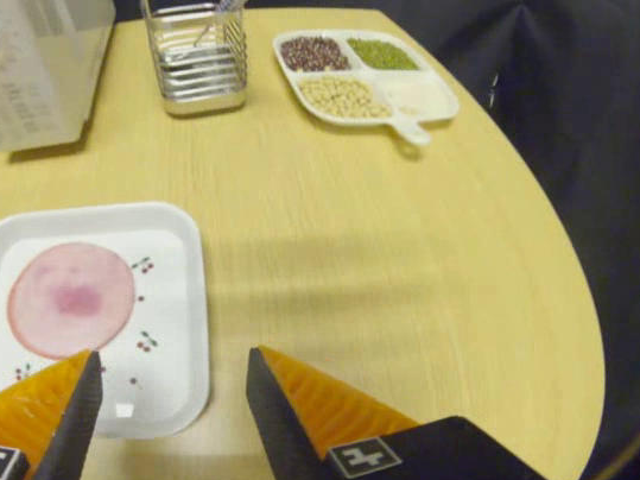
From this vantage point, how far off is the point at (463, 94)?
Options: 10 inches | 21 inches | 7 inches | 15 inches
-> 15 inches
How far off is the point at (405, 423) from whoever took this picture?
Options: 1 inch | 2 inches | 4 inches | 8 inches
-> 4 inches
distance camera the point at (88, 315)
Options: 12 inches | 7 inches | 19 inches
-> 7 inches
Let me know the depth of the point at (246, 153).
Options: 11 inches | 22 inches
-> 11 inches
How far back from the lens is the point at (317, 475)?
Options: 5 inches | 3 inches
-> 3 inches
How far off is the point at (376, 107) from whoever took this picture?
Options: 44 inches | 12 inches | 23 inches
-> 12 inches
